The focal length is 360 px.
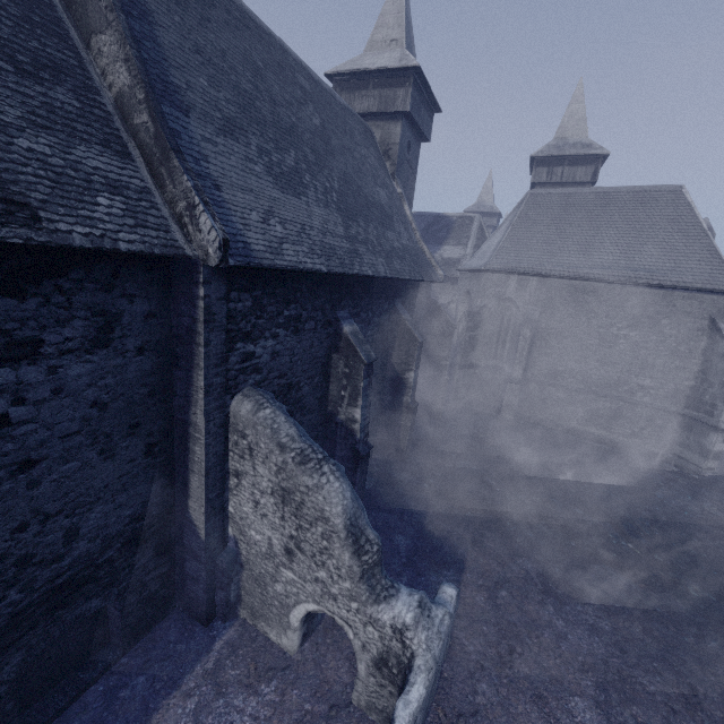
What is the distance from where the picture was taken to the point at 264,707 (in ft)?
19.4

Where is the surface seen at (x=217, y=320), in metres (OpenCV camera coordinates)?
(-2.33, -0.67, 5.84)

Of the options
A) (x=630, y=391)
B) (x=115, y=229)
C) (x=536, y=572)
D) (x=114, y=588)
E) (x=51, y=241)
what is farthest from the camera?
(x=630, y=391)

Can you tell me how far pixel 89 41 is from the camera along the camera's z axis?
18.4 feet

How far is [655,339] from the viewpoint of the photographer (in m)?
15.8

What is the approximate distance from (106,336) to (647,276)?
1941 cm

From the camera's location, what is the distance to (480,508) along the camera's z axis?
38.2 feet

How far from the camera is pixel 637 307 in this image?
15984 millimetres

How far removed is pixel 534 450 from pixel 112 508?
51.7 ft

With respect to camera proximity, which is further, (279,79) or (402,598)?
(279,79)

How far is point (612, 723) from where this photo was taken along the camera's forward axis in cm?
618

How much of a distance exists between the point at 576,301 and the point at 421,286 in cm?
784

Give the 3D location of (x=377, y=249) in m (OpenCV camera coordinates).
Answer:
(0.47, -3.49, 11.22)

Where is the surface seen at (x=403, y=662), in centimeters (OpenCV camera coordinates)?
(61, 447, 539)

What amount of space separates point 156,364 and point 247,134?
511 cm

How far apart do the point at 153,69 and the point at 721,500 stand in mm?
21035

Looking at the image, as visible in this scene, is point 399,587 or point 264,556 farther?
point 264,556

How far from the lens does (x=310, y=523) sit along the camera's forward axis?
590cm

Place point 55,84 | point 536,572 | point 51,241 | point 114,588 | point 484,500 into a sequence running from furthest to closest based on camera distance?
point 484,500, point 536,572, point 114,588, point 55,84, point 51,241

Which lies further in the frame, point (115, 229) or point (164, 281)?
point (164, 281)

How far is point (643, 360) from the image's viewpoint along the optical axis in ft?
53.0

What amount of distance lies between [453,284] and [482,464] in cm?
1428

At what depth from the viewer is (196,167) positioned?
5801 millimetres
